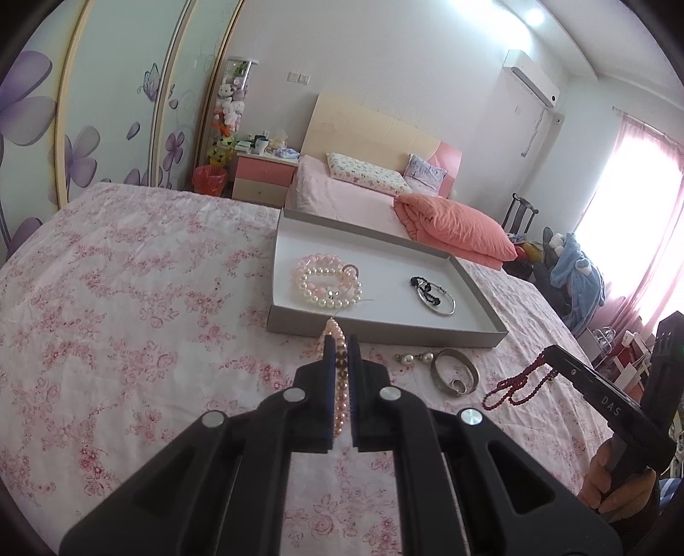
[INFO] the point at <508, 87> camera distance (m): 1.81
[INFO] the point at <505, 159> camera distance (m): 2.38
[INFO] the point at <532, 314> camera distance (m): 0.50
